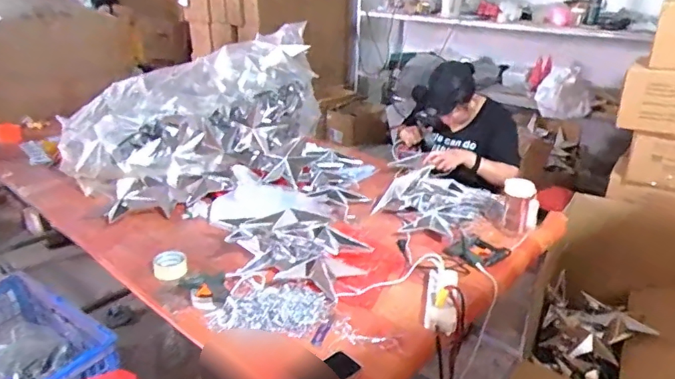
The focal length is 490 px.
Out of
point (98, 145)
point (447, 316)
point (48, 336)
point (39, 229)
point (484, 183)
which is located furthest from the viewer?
point (39, 229)

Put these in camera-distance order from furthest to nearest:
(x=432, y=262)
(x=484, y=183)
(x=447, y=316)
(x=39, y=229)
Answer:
(x=39, y=229), (x=484, y=183), (x=432, y=262), (x=447, y=316)

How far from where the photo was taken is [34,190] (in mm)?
1563

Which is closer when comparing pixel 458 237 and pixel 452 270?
pixel 452 270

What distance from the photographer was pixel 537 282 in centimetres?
197.8

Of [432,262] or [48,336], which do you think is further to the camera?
[48,336]

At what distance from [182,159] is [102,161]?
0.235 metres

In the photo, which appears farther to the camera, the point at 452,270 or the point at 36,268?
the point at 36,268

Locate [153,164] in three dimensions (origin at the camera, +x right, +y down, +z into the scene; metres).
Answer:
(-0.581, -0.079, 1.542)

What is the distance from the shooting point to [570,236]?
6.587 ft

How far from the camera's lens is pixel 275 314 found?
3.572ft

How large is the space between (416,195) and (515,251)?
1.116 ft

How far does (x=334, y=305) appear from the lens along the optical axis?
115.0 cm

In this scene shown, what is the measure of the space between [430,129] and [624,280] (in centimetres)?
100.9

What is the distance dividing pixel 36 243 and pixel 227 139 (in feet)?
4.638

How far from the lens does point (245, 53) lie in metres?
1.840

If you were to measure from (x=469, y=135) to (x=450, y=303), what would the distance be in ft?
3.222

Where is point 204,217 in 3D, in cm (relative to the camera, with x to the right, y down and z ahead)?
(-40.8, 8.4, 149.1)

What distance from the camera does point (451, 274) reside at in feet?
4.070

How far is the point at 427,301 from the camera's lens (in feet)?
3.818

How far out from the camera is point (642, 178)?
189.1 centimetres

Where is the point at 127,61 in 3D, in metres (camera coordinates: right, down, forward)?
(-0.986, -0.602, 2.292)

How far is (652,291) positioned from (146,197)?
1777 millimetres
